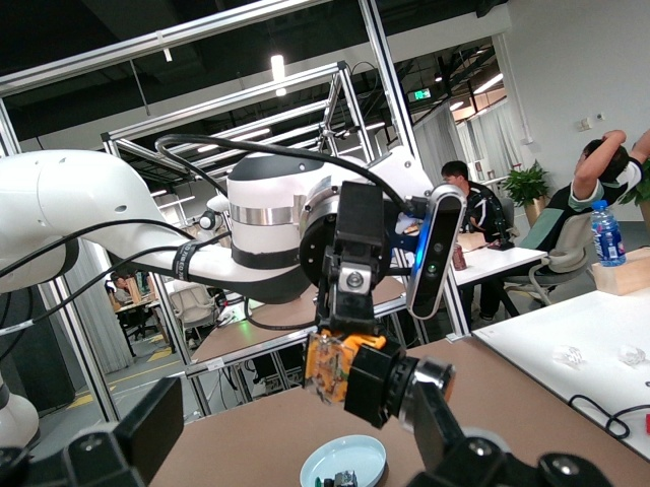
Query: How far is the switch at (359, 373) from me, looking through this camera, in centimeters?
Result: 23.2 cm
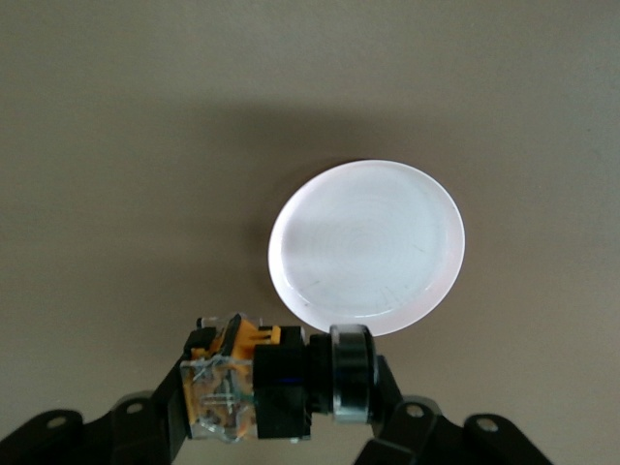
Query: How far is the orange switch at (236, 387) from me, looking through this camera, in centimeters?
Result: 12.4 cm
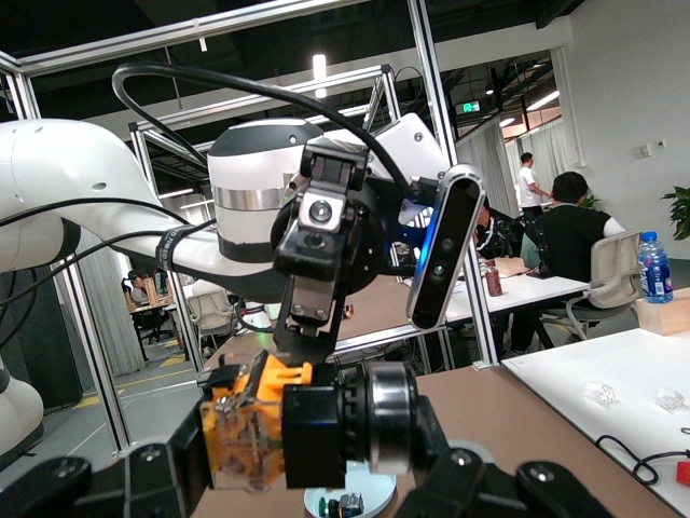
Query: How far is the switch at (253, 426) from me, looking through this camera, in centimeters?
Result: 12.5 cm
